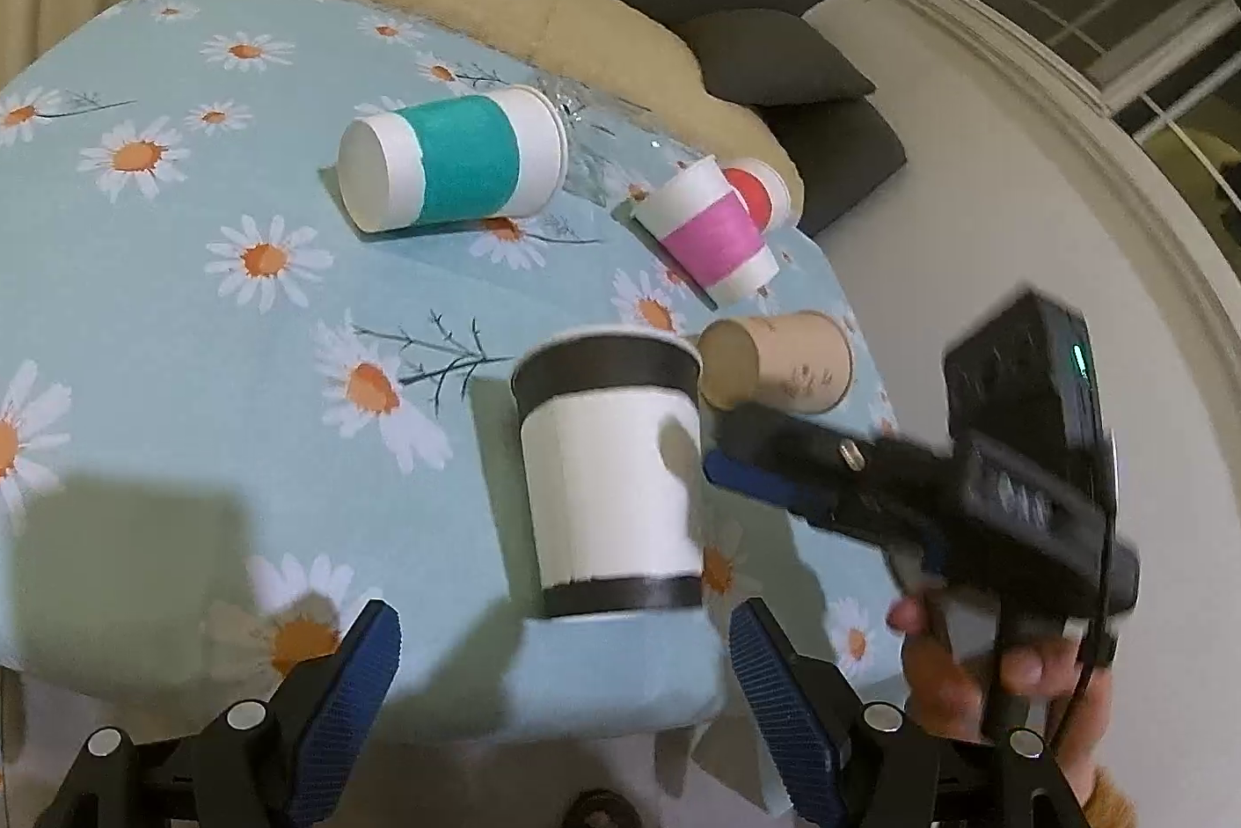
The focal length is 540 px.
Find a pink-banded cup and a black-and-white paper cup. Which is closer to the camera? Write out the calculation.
Pink-banded cup: pixel (711, 237), depth ~ 32.1 cm
Black-and-white paper cup: pixel (610, 479), depth ~ 16.7 cm
Depths: 16.7 < 32.1
Closer to the camera: black-and-white paper cup
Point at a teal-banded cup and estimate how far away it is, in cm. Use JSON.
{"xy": [452, 162], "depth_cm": 20.1}
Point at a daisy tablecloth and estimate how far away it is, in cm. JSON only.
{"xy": [127, 338], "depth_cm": 14.4}
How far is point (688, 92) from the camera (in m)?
0.735
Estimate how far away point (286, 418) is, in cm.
17.2
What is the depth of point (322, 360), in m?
0.188
